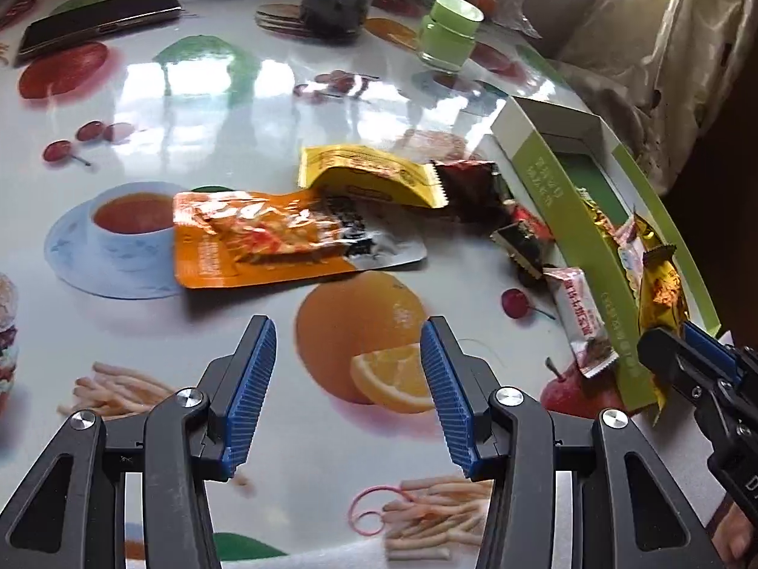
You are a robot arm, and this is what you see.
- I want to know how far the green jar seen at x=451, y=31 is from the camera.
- 298 millimetres
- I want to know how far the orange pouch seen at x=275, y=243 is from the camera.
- 169 millimetres
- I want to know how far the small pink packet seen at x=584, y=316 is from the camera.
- 180 millimetres
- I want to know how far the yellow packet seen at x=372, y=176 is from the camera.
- 190 millimetres
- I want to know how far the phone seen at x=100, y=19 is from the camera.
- 244 millimetres
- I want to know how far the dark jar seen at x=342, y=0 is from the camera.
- 293 millimetres
